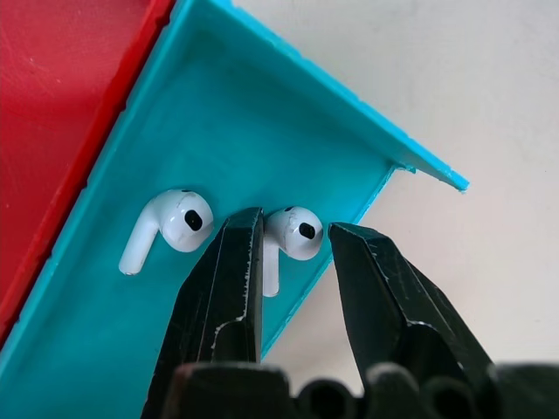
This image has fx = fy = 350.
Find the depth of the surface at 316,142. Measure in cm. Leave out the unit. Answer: 10.4
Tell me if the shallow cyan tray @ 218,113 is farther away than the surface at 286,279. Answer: no
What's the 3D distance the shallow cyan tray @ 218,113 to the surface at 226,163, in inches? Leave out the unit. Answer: 0.6
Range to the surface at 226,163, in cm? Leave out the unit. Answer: 10.0
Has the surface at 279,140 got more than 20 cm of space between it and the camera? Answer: no
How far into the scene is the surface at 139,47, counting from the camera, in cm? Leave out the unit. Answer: 6.7
